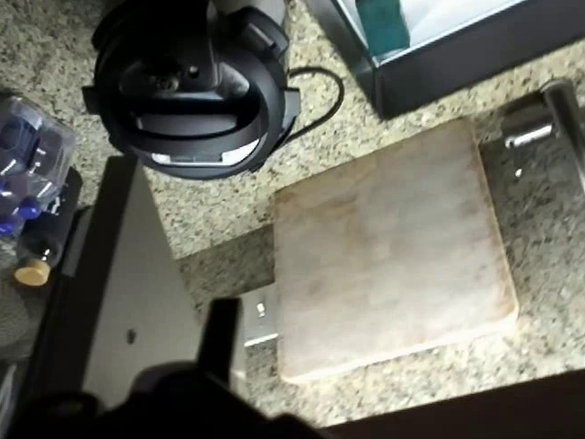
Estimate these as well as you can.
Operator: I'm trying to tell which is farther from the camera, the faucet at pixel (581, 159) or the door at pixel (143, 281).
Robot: faucet
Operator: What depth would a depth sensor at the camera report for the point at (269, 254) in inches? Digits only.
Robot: 49.0
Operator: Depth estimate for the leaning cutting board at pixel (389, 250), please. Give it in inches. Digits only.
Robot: 39.9
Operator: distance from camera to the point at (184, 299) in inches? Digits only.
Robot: 17.9
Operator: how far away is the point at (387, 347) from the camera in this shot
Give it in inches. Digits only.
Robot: 36.6
